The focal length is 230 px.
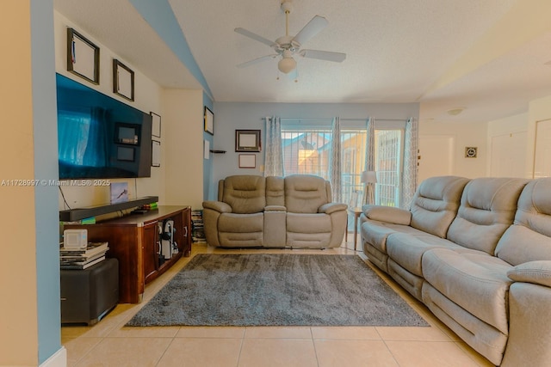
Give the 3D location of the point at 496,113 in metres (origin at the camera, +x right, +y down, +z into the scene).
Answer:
(4.51, -1.42, 4.72)

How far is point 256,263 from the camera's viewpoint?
9.17ft

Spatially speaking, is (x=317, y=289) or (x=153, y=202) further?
(x=153, y=202)

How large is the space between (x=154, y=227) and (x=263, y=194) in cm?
192

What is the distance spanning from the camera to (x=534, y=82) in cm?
319

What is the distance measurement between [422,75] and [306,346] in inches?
153

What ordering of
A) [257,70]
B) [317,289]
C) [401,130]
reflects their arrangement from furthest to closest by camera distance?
[401,130] > [257,70] > [317,289]

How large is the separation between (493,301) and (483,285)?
0.29 ft

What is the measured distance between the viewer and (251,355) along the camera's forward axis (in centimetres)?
138

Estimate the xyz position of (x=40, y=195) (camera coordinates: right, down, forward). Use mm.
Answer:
(-1099, 56, 1084)

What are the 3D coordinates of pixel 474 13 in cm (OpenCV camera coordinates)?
(212, -181, 246)

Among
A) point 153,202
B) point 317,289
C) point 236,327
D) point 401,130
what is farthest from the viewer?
point 401,130

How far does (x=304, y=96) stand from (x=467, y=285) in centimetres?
355

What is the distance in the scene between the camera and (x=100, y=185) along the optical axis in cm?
221

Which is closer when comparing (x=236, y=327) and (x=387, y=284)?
(x=236, y=327)

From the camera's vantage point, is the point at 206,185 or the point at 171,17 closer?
the point at 171,17

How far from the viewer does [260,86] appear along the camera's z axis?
3803 mm

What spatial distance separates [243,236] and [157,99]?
7.76 ft

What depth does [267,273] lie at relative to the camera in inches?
98.3

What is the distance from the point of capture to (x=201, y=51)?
10.0 ft

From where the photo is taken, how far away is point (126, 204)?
2.18m

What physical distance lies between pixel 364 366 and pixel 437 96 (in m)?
4.22

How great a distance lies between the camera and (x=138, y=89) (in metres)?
2.92
